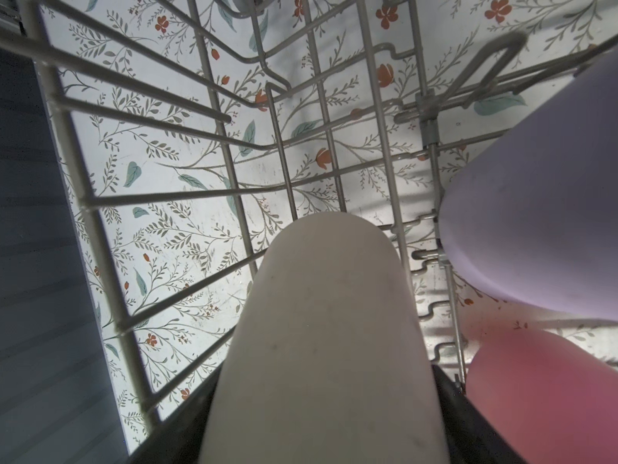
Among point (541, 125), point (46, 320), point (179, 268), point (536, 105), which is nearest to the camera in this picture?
point (541, 125)

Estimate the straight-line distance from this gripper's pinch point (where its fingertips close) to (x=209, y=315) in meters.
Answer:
0.229

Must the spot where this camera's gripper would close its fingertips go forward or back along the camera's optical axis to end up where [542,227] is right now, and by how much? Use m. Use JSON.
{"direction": "back", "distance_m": 0.032}

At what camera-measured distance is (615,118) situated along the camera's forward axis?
4.0 centimetres

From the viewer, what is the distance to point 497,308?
0.190 metres

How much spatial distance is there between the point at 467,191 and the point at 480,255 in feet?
0.092

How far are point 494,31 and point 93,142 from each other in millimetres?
398

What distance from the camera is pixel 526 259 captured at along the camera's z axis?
7.4cm

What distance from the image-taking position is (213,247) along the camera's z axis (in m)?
0.276

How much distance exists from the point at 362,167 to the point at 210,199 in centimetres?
16.0

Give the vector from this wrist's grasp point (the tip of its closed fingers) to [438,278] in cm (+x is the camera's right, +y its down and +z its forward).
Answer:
(9.8, -1.5, 10.7)

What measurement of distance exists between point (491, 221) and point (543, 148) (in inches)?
1.28

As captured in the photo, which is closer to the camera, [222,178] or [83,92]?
[222,178]

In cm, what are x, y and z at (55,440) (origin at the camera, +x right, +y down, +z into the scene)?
(-33.6, 26.0, 37.1)

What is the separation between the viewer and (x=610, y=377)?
0.340 feet

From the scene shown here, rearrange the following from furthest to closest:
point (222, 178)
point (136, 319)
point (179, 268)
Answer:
point (179, 268) → point (222, 178) → point (136, 319)

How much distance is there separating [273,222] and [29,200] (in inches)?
14.39

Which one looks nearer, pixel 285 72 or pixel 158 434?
pixel 158 434

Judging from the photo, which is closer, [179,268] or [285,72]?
[285,72]

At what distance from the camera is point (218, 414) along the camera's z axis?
0.068 m

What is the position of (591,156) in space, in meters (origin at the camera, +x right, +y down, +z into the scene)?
(0.053, -0.013, 0.045)

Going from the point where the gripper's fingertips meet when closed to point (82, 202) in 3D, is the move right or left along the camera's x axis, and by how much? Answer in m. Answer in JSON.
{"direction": "left", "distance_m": 0.077}

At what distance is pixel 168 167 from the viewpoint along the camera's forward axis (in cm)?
28.2

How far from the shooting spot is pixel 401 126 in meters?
0.197

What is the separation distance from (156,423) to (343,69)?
0.746 feet

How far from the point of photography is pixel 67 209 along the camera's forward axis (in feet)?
1.351

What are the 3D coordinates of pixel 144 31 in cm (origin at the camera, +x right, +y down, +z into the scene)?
(-16.0, -18.4, 26.6)
